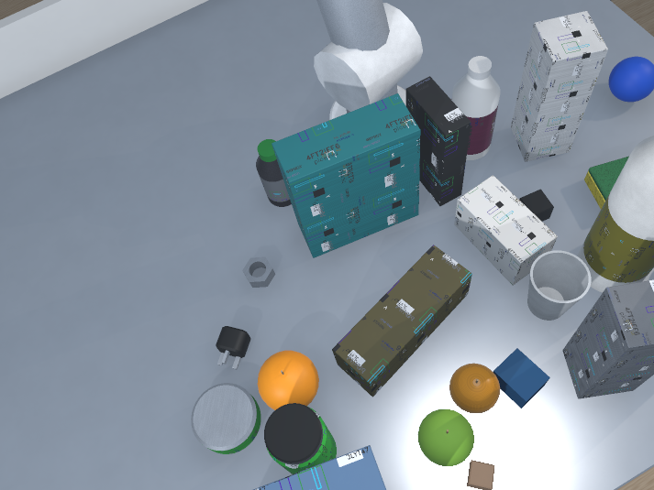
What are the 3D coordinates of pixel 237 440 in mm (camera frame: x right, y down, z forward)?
(-111, 241, 761)

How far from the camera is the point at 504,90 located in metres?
1.002

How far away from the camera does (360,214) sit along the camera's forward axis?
85.0cm

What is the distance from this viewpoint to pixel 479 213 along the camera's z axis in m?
0.823

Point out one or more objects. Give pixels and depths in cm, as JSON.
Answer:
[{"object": "box", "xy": [503, 229], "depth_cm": 80.8}, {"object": "can", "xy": [226, 419], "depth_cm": 77.5}, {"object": "cube", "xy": [481, 475], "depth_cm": 71.6}]

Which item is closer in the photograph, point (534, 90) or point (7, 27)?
point (534, 90)

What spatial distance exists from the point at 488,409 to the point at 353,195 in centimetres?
31.4

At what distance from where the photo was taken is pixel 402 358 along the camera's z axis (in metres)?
0.788

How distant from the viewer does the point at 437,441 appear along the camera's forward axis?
2.329 feet

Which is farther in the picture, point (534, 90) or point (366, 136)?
point (534, 90)

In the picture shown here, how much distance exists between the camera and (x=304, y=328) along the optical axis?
855mm

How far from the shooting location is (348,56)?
0.807 m

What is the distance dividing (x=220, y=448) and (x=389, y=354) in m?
0.238

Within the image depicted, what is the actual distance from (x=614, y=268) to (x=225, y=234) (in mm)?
541

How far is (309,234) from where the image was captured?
33.10 inches

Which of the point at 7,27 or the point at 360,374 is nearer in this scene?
the point at 360,374

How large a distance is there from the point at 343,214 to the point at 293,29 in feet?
1.521

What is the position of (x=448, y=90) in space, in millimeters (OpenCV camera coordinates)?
(199, -254, 1017)
